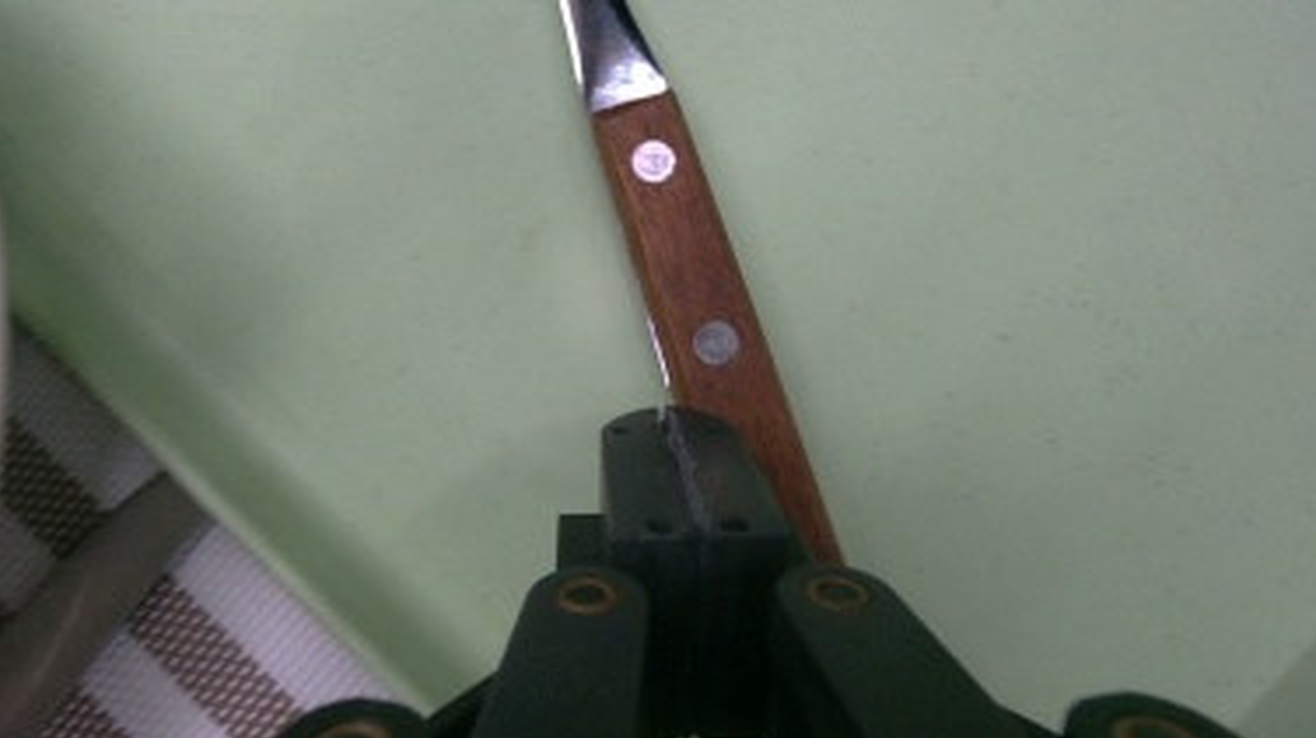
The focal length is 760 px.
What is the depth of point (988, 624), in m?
0.122
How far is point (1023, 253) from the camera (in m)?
0.128
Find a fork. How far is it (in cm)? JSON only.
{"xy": [701, 316], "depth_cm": 10.6}
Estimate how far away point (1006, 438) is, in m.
0.125
